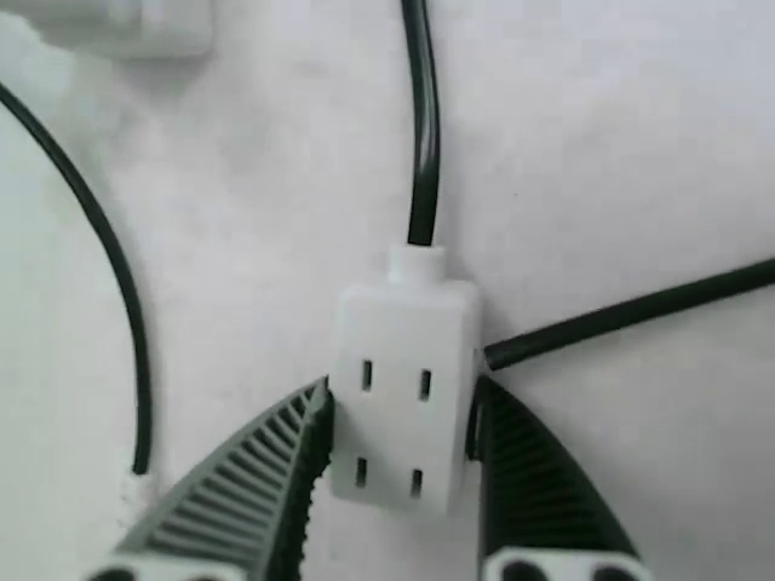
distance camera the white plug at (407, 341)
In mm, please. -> 111 millimeters
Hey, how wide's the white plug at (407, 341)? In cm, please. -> 3 centimeters
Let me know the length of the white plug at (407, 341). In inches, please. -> 2 inches
